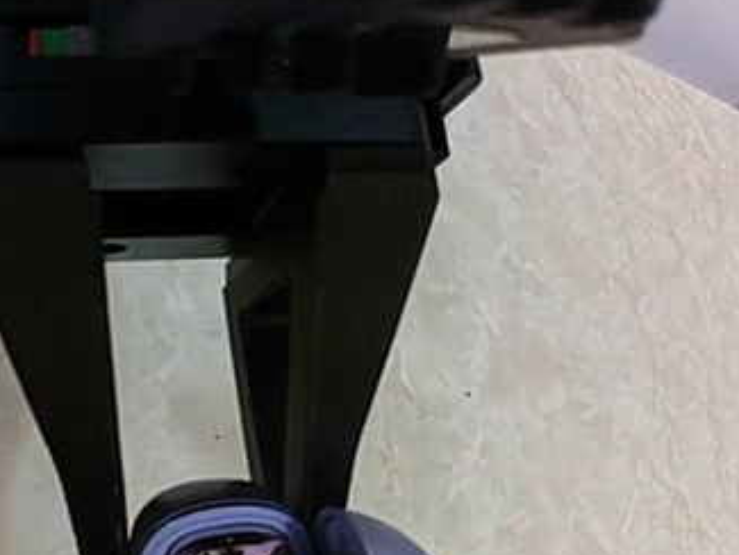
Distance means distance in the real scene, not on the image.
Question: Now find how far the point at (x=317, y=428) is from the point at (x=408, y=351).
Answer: 11.7 inches

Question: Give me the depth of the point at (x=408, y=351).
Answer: 16.3 inches

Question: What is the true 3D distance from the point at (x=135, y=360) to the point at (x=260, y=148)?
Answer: 10.0 inches

